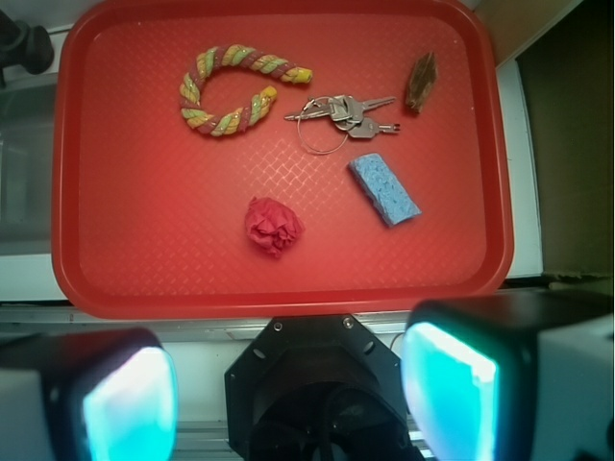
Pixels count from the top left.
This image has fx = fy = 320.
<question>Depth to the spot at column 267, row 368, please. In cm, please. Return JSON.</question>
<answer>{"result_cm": 25.6}</answer>
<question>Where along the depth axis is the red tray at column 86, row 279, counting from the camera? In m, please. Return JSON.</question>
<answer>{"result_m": 0.278}</answer>
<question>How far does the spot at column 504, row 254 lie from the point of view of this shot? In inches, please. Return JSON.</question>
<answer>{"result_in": 11.0}</answer>
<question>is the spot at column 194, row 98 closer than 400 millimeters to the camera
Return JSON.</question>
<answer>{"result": true}</answer>
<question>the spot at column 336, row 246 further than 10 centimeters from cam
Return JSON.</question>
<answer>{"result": true}</answer>
